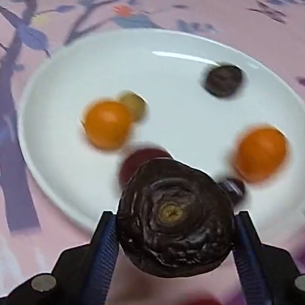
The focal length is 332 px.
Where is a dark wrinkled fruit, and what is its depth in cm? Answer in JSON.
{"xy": [176, 229], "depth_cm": 11.0}
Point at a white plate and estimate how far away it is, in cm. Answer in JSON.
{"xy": [50, 87], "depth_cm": 27.0}
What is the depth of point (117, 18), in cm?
39.6
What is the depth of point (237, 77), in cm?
32.8
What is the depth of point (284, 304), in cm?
7.0
